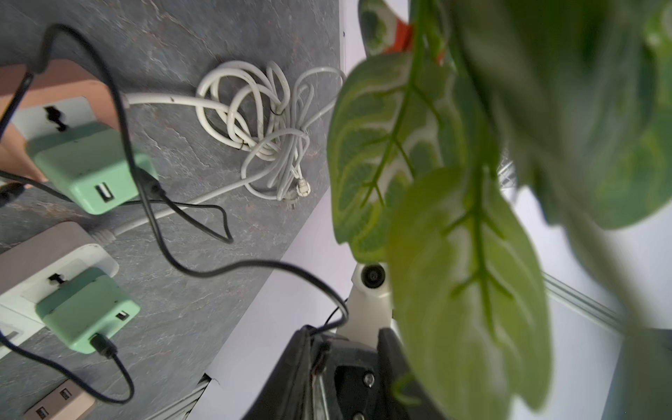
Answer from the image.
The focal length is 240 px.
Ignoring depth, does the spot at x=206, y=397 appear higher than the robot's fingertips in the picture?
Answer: no
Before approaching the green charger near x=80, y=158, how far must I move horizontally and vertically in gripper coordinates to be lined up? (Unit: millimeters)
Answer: left by 143 mm, then up by 52 mm
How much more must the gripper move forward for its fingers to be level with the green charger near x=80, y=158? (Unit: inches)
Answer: ~2.6 in
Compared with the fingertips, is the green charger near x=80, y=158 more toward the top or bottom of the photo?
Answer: top
